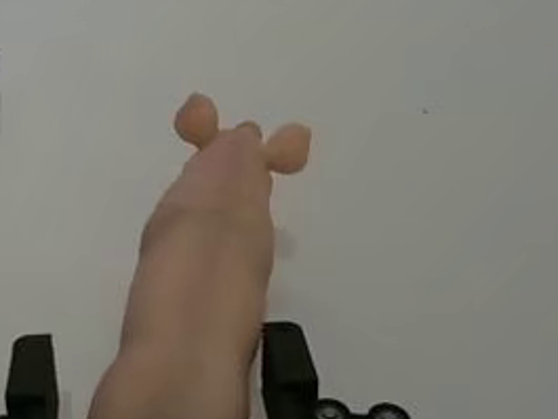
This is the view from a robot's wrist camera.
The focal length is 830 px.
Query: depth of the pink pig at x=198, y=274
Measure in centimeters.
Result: 17.0 centimeters.
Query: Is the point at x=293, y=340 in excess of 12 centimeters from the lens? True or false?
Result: True.
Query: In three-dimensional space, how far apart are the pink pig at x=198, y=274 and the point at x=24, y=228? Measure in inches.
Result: 2.6 inches.
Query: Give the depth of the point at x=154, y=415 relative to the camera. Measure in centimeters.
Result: 15.4 centimeters.
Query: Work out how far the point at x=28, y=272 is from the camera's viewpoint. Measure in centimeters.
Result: 20.6 centimeters.
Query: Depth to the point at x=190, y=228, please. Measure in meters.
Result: 0.177 meters.
